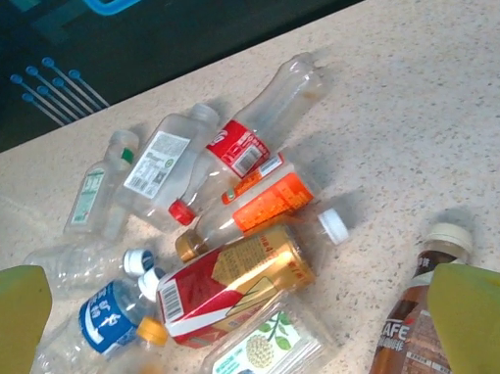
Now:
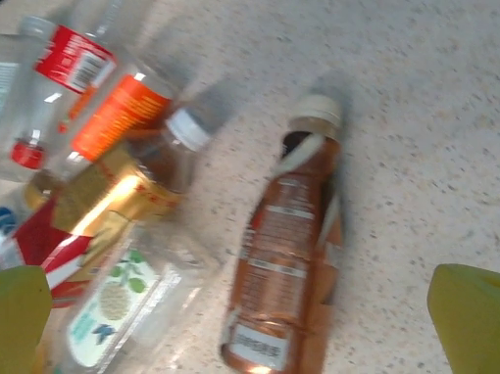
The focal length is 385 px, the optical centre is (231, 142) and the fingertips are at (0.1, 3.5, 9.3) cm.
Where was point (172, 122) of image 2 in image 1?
[323, 217]
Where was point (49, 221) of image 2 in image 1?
[210, 273]
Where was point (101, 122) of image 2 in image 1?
[260, 204]
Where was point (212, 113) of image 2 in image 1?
[346, 215]
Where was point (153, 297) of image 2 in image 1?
[295, 356]
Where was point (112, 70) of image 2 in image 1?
[277, 166]
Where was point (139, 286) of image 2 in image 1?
[284, 344]
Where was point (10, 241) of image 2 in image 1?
[170, 281]
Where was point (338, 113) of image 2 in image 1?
[471, 243]
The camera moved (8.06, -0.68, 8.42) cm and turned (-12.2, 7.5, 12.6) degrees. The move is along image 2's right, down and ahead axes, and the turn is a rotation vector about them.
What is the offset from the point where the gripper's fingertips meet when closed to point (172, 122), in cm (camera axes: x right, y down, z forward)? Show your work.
Same point in image 1: (323, 217)
Lens distortion: small
Corrected for the turn = (323, 217) rotated by (12.2, -7.5, -12.6) degrees = (275, 118)
Shift in x = 275 - 172 = 103 px
Pixels from centre = 275 - 231 = 44 px
Depth = (focal length × move right - pixels from centre × move ahead) / shift = (385 × 8.06 - 44 × 8.42) / 103 = (3103.1 - 370.48) / 103 = 2732.62 / 103 = 26.5 cm
Right of the camera = (x - centre x) × depth / focal length = (172 - 231) × 26.5 / 385 = -4.1 cm
Down from the camera = (y - centre y) × depth / focal length = (122 - 142) × 26.5 / 385 = -1.4 cm
Offset = (right, down, depth) - fingertips = (-4.1, -1.4, 26.5) - (0.1, 3.5, 9.3) = (-4.2, -4.9, 17.2) cm
Is that point where the fingertips would close? no
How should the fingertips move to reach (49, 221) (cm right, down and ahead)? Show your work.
Same point in image 1: (210, 273)
Lens distortion: small
Corrected for the turn = (210, 273) rotated by (12.2, -7.5, -12.6) degrees = (181, 195)
Shift in x = 181 - 49 = 132 px
Pixels from centre = 181 - 231 = -50 px
Depth = (focal length × move right - pixels from centre × move ahead) / shift = (385 × 8.06 - (-50) × 8.42) / 132 = (3103.1 - (-421)) / 132 = 3524.1 / 132 = 26.7 cm
Right of the camera ≈ -12.8 cm
Down from the camera ≈ 5.5 cm
Offset = (right, down, depth) - fingertips = (-12.8, 5.5, 26.7) - (0.1, 3.5, 9.3) = (-12.9, 2.0, 17.4) cm
Is that point where the fingertips would close? no
